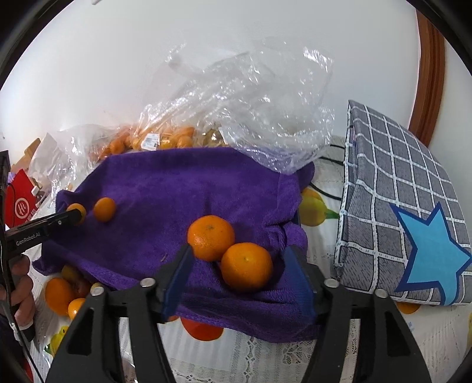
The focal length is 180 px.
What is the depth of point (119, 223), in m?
0.198
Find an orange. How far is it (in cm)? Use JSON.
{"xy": [246, 266], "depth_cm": 12.6}
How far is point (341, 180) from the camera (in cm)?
23.8
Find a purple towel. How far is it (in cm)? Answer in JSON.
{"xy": [159, 192], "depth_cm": 24.0}
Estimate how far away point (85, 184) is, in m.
0.227
